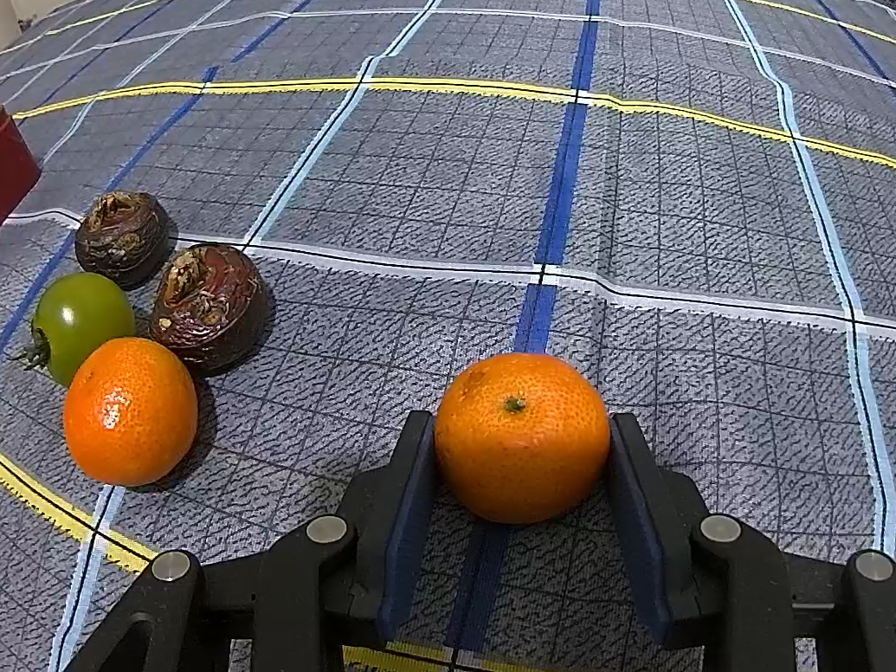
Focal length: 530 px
* **width across the orange seen at (519, 422):** 0.04 m.
* **measured depth of the green tomato:** 0.12 m.
